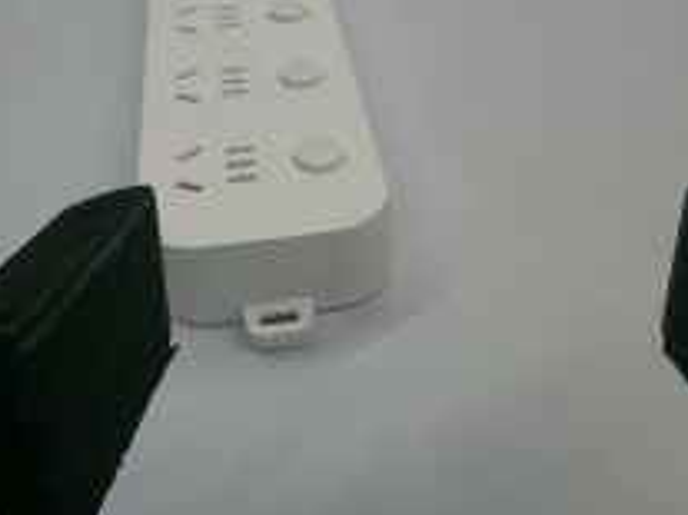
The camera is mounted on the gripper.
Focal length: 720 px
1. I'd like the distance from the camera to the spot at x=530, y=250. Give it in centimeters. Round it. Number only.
22
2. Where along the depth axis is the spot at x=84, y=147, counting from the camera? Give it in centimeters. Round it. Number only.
26
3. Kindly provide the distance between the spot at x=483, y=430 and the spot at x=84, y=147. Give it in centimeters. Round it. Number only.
17
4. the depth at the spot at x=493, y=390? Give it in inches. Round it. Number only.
7
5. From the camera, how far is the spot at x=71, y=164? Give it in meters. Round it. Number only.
0.25
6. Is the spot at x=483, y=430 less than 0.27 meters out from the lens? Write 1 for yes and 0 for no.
1
